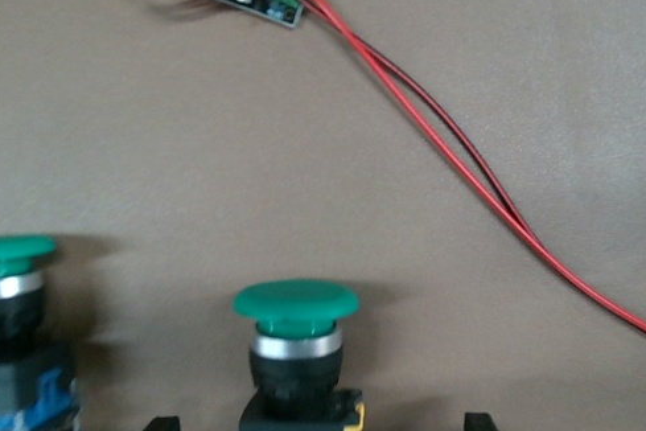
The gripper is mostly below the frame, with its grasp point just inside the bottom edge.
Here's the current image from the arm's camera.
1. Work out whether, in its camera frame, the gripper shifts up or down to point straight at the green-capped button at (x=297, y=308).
Up
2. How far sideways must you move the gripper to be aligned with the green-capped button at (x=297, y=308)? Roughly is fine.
7 mm to the left
